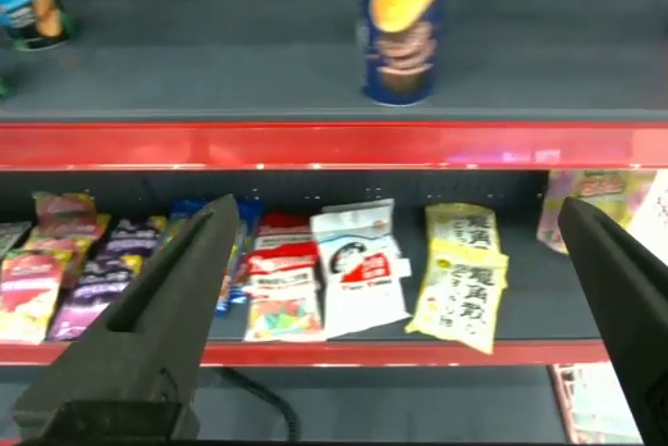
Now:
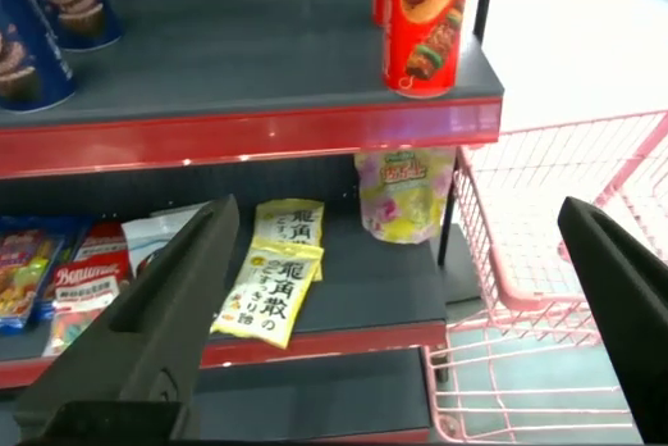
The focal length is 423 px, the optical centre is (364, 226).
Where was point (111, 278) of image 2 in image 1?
[308, 269]
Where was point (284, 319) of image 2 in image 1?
[485, 325]
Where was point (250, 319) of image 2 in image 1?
[450, 322]
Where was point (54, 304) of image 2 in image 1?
[246, 290]
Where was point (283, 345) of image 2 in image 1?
[488, 350]
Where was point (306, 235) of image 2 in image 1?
[486, 241]
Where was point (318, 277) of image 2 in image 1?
[504, 284]
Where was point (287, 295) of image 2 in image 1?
[482, 300]
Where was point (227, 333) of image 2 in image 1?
[427, 334]
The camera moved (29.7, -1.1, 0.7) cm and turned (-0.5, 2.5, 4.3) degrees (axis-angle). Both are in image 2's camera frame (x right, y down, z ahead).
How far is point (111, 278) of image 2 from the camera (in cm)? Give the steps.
Match in image 1: (308, 269)
Lens distortion: small
With the camera's turn undone = (308, 269) rotated by (0.5, -2.5, -4.3) degrees = (292, 270)
Disparity in x = 292 - 111 = 181 px
Pixels from centre = 292 - 364 = -72 px
Depth = (focal length · move right - pixels from centre · move ahead) / disparity = (423 · 29.7 - (-72) · 0.7) / 181 = (12563.1 - (-50.4)) / 181 = 12613.5 / 181 = 69.7 cm
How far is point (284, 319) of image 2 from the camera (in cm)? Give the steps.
Match in image 1: (485, 325)
Lens distortion: small
With the camera's turn undone = (485, 325) rotated by (0.5, -2.5, -4.3) degrees = (472, 311)
Disparity in x = 472 - 284 = 188 px
Pixels from centre = 472 - 364 = 108 px
Depth = (focal length · move right - pixels from centre · move ahead) / disparity = (423 · 29.7 - 108 · 0.7) / 188 = (12563.1 - 75.6) / 188 = 12487.5 / 188 = 66.4 cm
